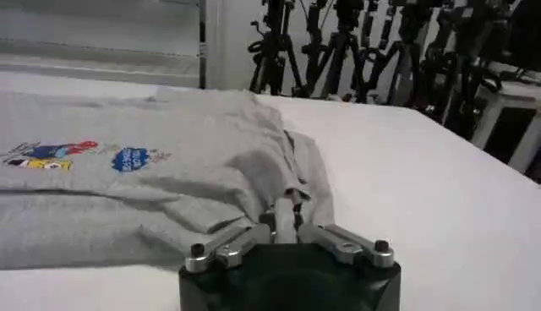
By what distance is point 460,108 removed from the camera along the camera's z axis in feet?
3.835

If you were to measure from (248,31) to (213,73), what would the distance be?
26.6 cm

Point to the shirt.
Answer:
[170,177]

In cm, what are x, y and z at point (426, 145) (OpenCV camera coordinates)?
(20.2, -2.0, 36.9)

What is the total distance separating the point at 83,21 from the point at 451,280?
57.60 inches

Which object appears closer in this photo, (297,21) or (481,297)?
(481,297)

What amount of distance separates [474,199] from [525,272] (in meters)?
0.089

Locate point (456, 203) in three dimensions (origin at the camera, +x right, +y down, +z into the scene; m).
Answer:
(0.172, 0.040, 0.261)

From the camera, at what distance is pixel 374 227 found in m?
0.219

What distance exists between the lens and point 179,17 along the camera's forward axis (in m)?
1.174

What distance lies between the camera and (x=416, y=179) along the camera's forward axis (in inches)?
11.45

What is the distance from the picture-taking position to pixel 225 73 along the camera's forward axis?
1441 mm

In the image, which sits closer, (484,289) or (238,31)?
(484,289)

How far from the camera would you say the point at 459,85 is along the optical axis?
44.75 inches

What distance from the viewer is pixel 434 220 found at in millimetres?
235

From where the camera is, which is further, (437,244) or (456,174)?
(456,174)

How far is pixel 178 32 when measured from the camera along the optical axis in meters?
1.197

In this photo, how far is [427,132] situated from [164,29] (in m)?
1.163
